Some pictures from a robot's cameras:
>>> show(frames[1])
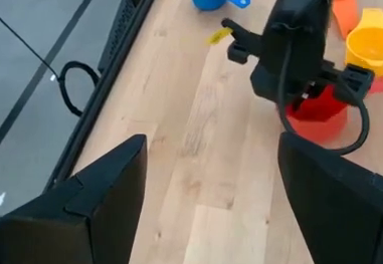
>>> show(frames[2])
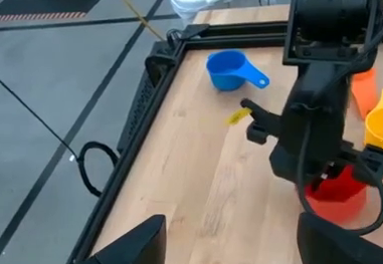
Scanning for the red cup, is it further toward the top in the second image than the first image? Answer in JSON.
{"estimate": "no"}
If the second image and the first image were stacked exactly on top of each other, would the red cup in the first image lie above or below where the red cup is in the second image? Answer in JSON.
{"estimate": "above"}
